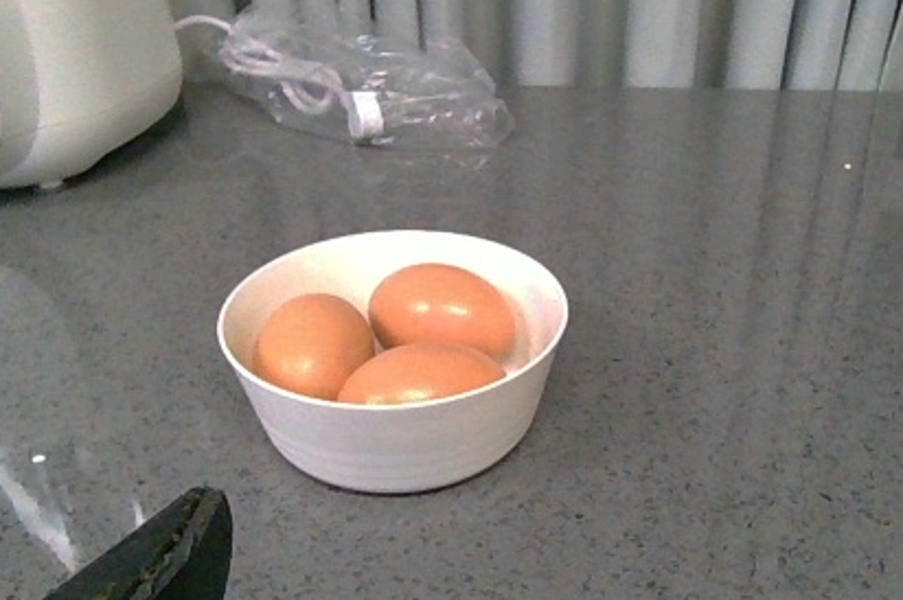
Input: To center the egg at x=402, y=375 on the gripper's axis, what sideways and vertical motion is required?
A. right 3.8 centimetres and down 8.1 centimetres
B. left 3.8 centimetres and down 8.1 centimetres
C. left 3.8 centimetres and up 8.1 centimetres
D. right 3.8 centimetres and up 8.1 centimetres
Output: B
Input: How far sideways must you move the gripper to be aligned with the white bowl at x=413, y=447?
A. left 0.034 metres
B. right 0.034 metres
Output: A
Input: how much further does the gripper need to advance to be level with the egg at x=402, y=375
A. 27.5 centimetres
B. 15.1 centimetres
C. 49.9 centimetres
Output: B
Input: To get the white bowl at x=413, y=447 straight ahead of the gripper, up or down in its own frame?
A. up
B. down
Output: B
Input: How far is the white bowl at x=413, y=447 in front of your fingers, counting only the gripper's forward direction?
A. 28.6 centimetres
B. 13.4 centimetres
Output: B
